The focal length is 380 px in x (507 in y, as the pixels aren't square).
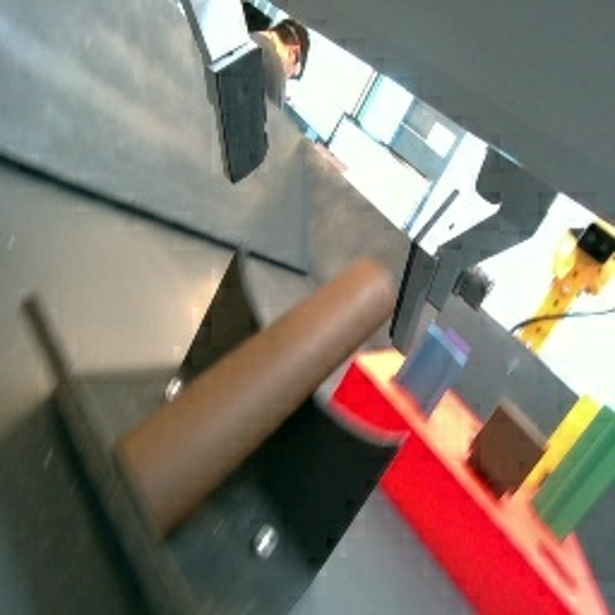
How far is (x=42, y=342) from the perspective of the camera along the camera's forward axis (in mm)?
131

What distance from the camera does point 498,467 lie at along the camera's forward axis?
29.1cm

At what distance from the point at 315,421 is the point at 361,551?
90 millimetres

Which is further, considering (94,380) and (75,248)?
(75,248)

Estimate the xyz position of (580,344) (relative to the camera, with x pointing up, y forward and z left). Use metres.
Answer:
(-0.172, 2.269, -1.709)

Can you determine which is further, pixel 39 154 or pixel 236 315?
pixel 39 154

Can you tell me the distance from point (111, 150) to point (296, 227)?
0.350 meters

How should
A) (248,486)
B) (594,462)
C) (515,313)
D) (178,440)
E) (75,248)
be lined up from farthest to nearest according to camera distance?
(515,313) → (594,462) → (75,248) → (248,486) → (178,440)

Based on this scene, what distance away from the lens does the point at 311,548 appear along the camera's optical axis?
186 millimetres

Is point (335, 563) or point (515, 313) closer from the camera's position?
point (335, 563)

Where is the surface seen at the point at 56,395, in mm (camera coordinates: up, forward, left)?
(-29, 166, 109)

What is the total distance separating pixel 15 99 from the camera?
0.272 metres

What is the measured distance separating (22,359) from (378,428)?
0.242 meters

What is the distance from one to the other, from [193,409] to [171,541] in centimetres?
4.0

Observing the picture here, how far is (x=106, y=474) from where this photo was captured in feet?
0.366

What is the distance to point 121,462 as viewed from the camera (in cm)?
13.4

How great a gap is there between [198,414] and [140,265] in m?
0.183

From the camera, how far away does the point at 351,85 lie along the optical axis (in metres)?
3.337

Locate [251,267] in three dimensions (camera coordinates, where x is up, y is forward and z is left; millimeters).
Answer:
(38, 488, 64)

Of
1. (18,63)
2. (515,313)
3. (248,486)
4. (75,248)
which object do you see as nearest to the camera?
(248,486)

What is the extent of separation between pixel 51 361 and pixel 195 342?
0.102 meters

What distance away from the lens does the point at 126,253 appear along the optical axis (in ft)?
0.968

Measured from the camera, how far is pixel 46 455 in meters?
0.145
